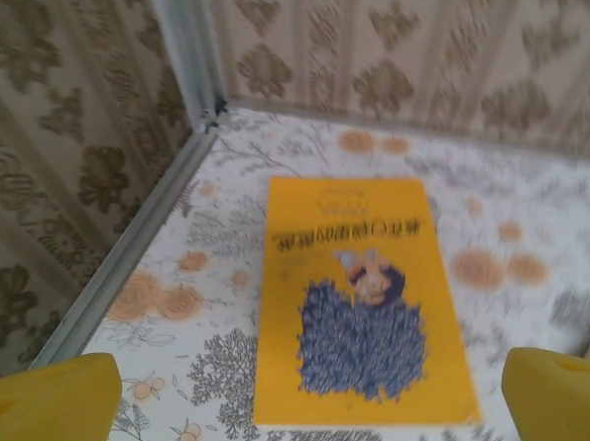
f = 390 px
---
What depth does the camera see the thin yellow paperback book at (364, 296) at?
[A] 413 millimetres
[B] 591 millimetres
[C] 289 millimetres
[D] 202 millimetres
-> [C]
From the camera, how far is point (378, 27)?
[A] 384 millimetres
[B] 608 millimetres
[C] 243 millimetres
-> [A]
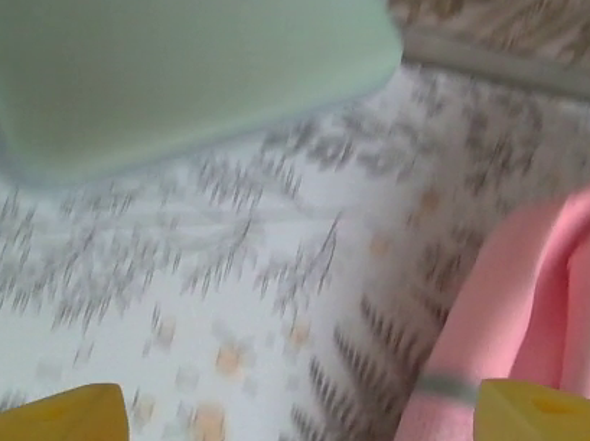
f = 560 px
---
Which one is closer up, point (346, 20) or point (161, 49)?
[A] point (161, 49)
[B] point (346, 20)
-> [A]
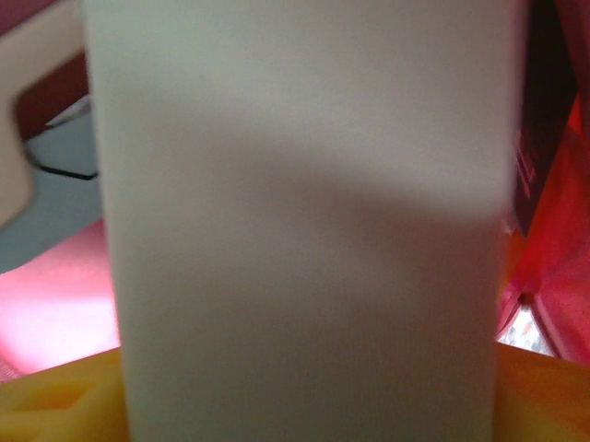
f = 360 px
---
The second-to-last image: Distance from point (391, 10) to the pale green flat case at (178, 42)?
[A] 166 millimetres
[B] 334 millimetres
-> [A]
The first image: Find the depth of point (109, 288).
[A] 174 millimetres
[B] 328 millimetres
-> [B]
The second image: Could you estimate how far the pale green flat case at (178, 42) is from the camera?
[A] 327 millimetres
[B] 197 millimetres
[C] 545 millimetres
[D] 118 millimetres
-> [B]
